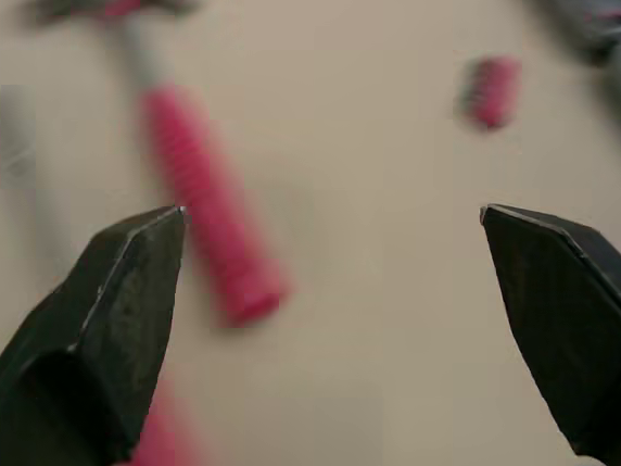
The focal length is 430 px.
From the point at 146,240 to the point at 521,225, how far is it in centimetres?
7.1

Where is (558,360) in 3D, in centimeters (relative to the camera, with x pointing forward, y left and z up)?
(7.0, -4.2, -2.1)

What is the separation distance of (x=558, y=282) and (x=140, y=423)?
0.07 metres

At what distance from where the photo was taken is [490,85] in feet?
0.83

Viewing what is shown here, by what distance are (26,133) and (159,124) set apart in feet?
0.19

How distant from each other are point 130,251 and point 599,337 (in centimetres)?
7.3

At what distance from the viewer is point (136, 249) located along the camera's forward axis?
70mm

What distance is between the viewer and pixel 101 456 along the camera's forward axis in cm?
6.5

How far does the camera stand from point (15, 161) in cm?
18.4

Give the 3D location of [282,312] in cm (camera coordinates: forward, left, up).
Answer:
(16.7, 1.1, -3.1)

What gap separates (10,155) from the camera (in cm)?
18.5

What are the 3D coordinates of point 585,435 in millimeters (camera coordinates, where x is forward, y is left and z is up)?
(64, -42, -31)

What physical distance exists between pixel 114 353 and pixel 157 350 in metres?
0.02

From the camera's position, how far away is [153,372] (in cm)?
7.6

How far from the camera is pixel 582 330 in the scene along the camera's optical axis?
0.07 m

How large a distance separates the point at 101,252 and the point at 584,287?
0.247 ft

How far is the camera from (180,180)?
0.612 ft

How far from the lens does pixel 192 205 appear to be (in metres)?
0.18
